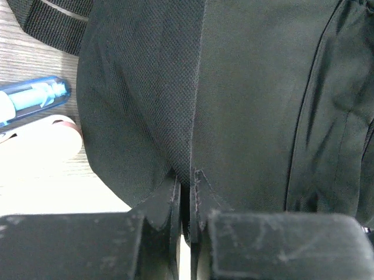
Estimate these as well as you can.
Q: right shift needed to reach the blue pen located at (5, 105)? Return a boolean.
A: false
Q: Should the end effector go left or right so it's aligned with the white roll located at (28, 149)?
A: left
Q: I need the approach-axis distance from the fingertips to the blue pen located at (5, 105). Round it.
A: roughly 4 centimetres
